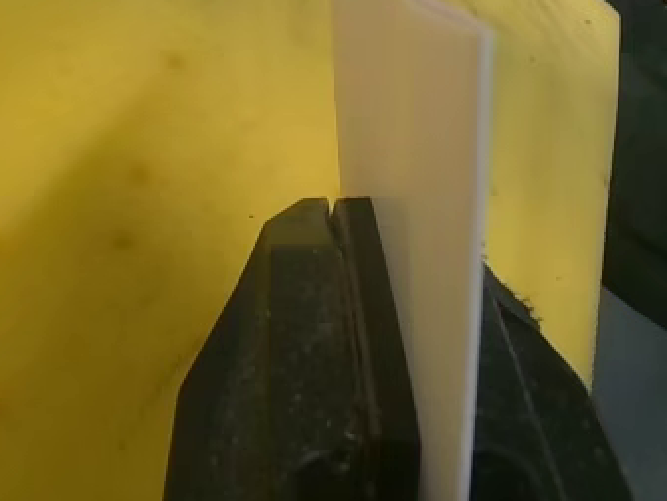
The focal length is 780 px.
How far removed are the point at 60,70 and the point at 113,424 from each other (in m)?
0.06

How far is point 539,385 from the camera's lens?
2.70 inches

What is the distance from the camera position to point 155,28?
5.99 inches

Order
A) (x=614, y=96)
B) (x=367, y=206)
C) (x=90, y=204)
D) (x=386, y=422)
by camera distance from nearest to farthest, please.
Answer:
1. (x=386, y=422)
2. (x=367, y=206)
3. (x=90, y=204)
4. (x=614, y=96)

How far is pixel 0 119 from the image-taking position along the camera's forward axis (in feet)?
0.39

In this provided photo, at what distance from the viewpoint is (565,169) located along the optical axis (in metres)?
0.24

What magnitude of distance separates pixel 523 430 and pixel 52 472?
2.38 inches

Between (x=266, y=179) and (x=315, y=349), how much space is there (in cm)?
8.7

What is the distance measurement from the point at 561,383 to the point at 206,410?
30 millimetres

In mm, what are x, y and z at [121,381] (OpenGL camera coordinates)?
(-29, -18, -109)

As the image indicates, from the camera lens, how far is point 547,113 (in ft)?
0.83

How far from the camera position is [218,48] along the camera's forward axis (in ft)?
0.53

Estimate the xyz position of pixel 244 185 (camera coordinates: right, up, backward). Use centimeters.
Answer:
(-1.7, 1.2, -14.7)

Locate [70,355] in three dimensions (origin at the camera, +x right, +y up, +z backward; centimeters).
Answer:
(-3.6, -1.4, -10.6)

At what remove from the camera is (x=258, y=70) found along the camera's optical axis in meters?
0.17

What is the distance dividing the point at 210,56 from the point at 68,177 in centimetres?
5.1

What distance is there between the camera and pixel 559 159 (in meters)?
0.24

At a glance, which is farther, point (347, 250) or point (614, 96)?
point (614, 96)

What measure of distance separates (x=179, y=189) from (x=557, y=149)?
150 millimetres

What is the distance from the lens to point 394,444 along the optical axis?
0.06 m

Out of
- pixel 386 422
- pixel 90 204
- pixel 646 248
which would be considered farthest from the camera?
pixel 646 248

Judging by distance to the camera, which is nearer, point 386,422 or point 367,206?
point 386,422

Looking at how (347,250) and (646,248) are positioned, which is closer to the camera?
(347,250)
